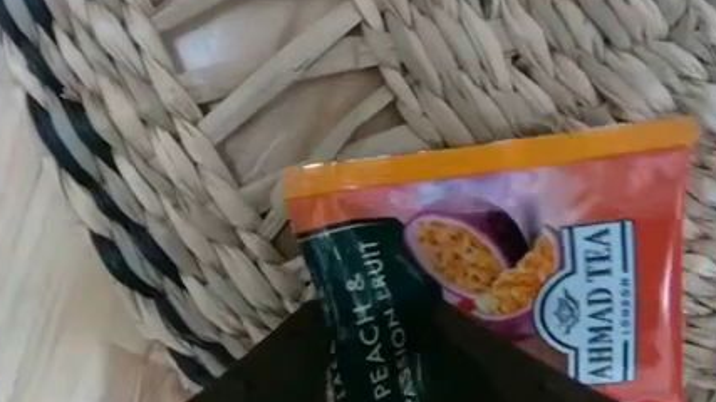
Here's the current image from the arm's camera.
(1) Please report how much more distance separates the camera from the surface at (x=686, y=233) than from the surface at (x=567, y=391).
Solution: 5 cm
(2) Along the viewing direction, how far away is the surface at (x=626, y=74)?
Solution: 11 cm
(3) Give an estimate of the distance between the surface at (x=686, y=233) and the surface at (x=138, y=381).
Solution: 12 cm
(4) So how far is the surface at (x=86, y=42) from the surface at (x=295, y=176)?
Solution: 4 cm
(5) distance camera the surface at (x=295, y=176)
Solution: 10 cm
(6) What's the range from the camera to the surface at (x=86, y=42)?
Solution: 9 cm
